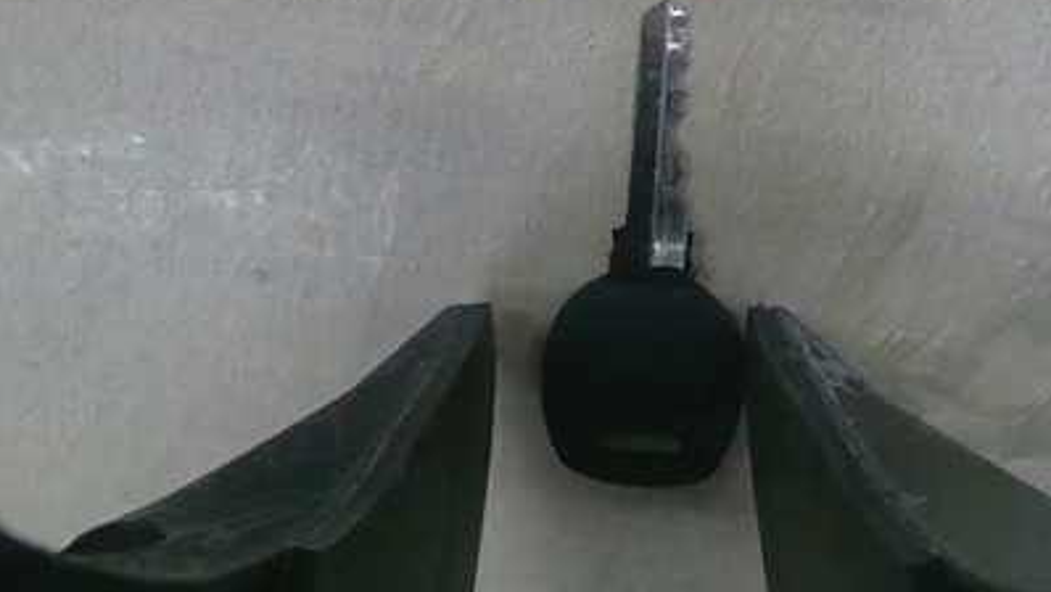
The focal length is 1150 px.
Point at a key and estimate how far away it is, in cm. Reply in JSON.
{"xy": [645, 339], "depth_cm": 15.0}
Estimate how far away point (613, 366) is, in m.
0.151
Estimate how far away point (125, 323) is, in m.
0.160
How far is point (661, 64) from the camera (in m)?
0.144
